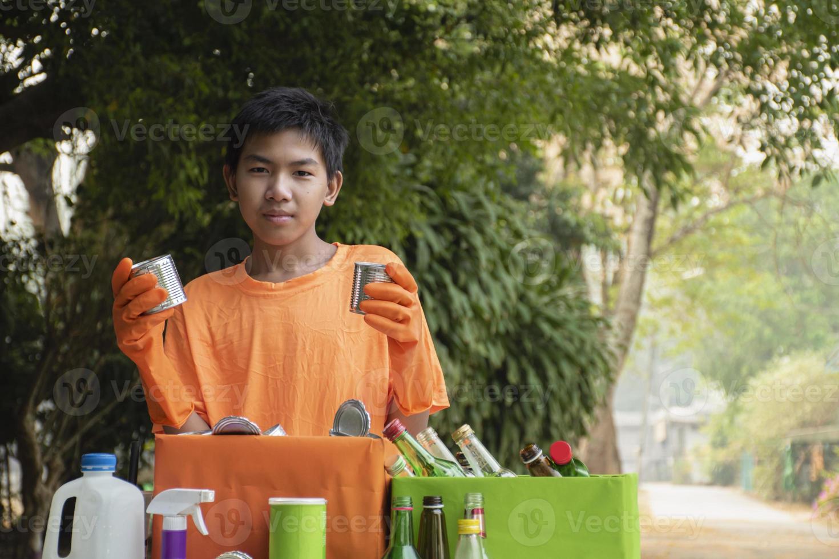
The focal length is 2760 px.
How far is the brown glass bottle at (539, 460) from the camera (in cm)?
374.6
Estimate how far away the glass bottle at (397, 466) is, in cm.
372.3
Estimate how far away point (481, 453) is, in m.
3.83
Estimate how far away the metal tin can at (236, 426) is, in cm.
371.9
